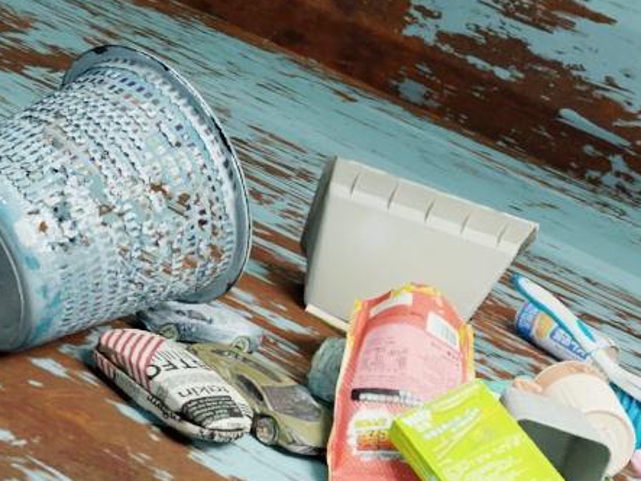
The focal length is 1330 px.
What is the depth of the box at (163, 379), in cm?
103.6
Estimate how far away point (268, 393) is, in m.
1.064
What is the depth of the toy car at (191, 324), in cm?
120.9
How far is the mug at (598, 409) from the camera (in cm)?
125.7
